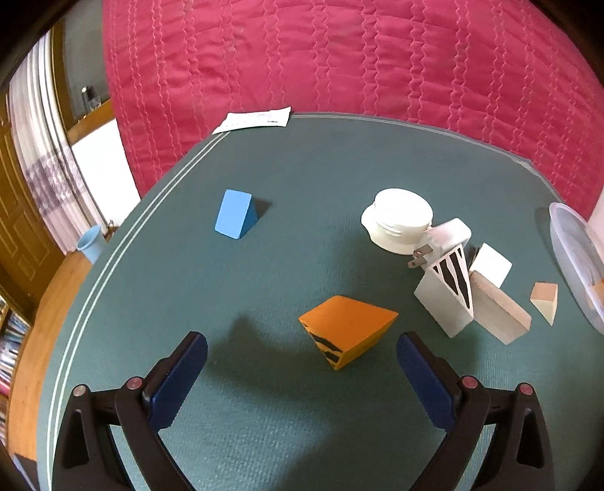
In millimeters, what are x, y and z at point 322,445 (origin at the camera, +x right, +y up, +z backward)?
(10, -92, -91)

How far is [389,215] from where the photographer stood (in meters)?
0.161

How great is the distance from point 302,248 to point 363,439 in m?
0.136

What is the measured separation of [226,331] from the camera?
0.444 ft

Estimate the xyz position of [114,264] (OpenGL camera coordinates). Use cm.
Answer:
(-18.6, 0.0, -17.4)

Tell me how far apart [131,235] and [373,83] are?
49.7cm

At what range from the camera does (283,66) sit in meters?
0.351

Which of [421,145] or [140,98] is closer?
[421,145]

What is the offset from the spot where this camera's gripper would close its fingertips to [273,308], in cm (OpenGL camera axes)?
(-1.8, 0.7, -1.4)

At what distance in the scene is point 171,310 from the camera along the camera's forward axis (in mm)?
145

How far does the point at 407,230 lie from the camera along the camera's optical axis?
157 mm

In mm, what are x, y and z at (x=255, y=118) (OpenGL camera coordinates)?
(-95, 290, -388)

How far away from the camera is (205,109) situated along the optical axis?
432mm

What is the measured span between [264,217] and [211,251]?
2.17 inches

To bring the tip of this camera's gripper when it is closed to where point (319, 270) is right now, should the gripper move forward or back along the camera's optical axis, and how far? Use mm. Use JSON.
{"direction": "forward", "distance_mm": 31}

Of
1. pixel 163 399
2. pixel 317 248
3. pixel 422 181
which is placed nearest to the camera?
pixel 163 399

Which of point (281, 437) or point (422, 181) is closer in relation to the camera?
point (281, 437)

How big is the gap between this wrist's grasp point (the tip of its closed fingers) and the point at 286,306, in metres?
0.019

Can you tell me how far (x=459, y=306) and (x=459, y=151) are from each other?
35.1cm

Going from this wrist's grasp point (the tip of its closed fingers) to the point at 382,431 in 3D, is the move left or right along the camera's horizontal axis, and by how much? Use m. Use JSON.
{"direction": "right", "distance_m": 0.042}

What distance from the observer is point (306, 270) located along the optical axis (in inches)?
6.36

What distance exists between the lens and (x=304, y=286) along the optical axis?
15.4 centimetres

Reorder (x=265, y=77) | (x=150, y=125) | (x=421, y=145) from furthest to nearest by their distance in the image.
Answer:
(x=150, y=125) > (x=265, y=77) > (x=421, y=145)

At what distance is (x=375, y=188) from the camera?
0.728 feet

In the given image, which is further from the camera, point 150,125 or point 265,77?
point 150,125

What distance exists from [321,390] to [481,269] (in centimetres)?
13.8

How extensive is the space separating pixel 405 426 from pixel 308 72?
55.1 centimetres
